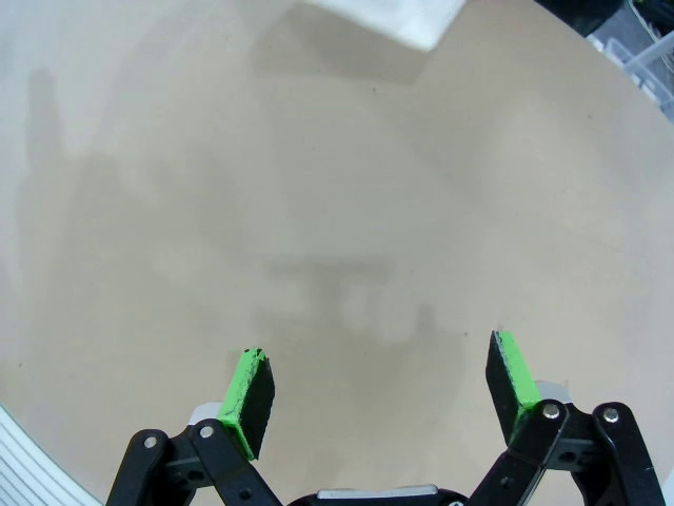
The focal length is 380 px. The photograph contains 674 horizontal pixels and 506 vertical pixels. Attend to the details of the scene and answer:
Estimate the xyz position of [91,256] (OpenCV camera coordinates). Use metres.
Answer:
(-0.181, -0.003, 0.239)

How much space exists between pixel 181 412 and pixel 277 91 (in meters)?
0.239

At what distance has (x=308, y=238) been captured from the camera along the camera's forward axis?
0.250 metres

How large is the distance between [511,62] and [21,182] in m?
0.433

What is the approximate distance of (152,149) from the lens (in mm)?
248

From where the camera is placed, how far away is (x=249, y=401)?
0.107 meters

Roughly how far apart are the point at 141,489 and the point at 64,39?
388 mm

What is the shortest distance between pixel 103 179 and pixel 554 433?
301 mm

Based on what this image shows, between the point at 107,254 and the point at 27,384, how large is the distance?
0.139 meters

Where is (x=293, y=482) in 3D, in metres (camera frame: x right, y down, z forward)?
(-0.031, 0.155, 0.235)

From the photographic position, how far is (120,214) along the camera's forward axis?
24.3cm

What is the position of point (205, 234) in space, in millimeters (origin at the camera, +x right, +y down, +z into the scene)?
(-89, -17, 246)

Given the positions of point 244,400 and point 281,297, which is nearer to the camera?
point 244,400

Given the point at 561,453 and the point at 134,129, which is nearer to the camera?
the point at 561,453

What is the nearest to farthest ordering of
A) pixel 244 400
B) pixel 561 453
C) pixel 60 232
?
pixel 561 453 → pixel 244 400 → pixel 60 232

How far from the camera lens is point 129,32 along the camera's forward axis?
10.08 inches

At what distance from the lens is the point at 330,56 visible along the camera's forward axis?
264 millimetres

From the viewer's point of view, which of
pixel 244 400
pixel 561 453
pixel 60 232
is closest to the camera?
pixel 561 453

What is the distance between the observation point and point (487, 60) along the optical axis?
27.4cm

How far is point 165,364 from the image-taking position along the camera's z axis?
0.237 metres

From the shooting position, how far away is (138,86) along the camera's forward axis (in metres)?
0.252

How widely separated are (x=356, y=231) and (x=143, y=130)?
176 millimetres

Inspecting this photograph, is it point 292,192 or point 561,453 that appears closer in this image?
point 561,453
